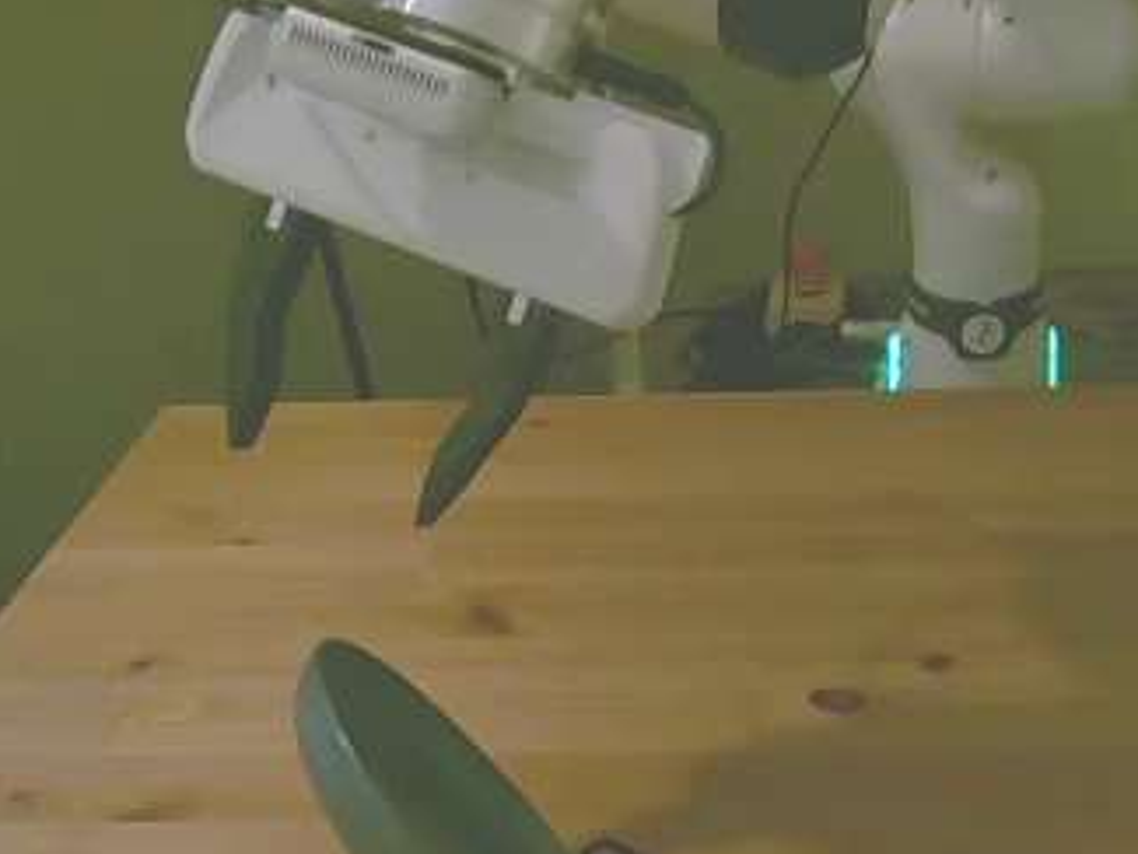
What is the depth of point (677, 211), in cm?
52.0
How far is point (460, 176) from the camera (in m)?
0.515
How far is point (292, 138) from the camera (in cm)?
52.7
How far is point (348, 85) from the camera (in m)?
0.525
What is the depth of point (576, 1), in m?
0.503
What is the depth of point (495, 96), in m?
0.507
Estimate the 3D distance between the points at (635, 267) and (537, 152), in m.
0.059
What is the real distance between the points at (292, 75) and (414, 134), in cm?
5.8
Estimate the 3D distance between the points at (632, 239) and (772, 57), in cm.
13.1
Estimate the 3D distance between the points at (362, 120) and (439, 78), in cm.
3.5
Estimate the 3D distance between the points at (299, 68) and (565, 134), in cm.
11.3
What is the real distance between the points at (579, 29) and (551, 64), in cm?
1.8
